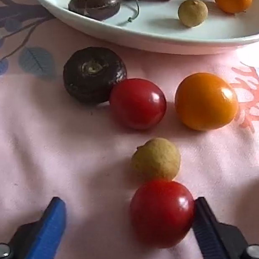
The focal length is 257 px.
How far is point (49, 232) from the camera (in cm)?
9.1
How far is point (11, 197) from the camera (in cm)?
12.5
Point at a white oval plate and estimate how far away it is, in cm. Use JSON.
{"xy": [169, 43], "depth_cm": 15.2}
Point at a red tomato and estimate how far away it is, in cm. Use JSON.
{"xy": [161, 219], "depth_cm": 10.4}
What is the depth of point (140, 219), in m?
0.108
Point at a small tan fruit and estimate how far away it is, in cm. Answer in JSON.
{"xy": [155, 158], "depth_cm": 12.2}
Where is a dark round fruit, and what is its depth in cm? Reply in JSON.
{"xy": [94, 78], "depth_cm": 15.1}
